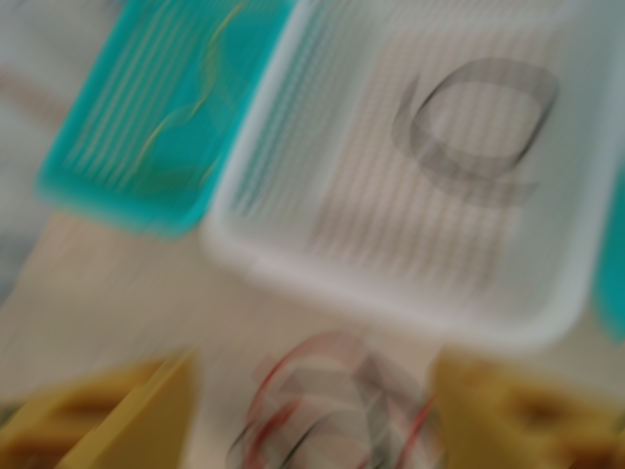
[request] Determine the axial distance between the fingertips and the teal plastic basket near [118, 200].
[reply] 28.9 centimeters
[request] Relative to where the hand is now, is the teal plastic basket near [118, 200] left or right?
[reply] left
